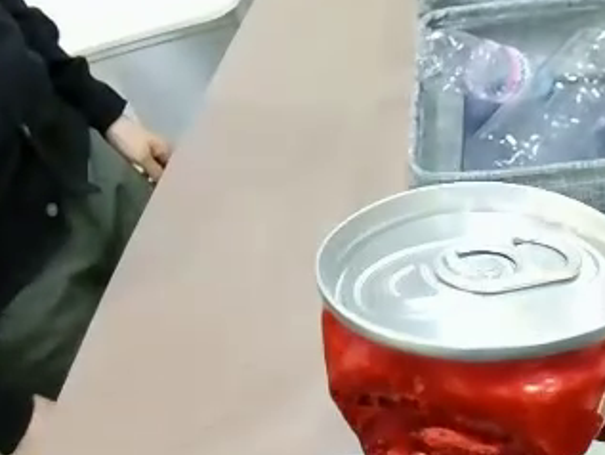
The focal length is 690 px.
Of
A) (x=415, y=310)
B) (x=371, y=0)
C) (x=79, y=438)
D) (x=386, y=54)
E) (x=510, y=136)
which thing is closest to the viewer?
(x=415, y=310)

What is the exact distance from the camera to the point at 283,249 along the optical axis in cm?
63.0

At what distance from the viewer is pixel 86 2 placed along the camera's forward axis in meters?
1.407

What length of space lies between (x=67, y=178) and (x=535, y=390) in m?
0.725

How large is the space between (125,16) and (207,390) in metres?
0.938

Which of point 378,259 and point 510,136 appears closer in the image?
point 378,259

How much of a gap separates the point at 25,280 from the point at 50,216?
7.4 centimetres

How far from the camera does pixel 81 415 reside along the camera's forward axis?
556mm

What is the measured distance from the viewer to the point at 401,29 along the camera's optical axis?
86.2 cm

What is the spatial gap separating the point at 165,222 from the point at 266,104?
0.205m

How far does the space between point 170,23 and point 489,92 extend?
66.1cm

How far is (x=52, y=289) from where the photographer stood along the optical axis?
726 millimetres

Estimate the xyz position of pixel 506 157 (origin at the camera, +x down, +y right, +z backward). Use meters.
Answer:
(-0.064, 0.185, -0.609)

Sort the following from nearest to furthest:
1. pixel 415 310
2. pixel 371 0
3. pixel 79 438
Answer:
1. pixel 415 310
2. pixel 79 438
3. pixel 371 0

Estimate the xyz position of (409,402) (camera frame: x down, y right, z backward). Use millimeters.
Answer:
(24, 15, -94)

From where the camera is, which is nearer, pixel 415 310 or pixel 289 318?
pixel 415 310

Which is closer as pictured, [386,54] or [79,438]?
[79,438]

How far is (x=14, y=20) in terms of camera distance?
705 millimetres

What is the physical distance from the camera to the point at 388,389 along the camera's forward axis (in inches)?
3.71

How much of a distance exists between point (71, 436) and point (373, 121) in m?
0.436

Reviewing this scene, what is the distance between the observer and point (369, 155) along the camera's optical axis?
0.687 meters

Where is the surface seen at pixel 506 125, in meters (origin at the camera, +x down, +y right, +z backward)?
(-0.100, 0.198, -0.649)

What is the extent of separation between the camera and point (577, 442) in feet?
0.292
